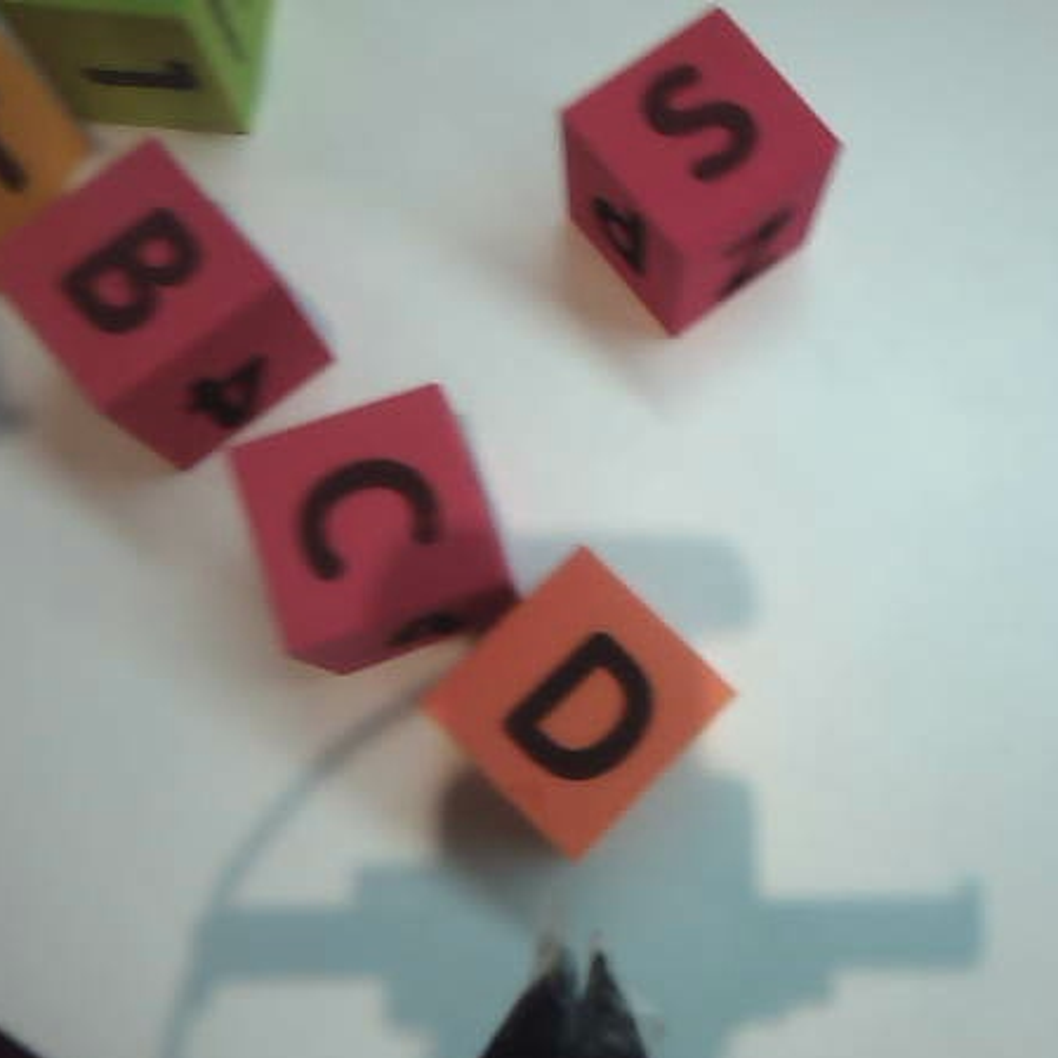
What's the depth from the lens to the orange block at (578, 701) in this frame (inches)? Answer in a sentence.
The orange block at (578, 701) sits 9.3 in from the camera.
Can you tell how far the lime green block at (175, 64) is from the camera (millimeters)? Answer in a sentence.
Relative to the camera, the lime green block at (175, 64) sits at a depth of 284 mm.
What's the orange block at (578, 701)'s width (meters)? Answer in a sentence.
For the orange block at (578, 701), the width is 0.051 m.
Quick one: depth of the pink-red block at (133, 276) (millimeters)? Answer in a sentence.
The distance from the camera to the pink-red block at (133, 276) is 250 mm.
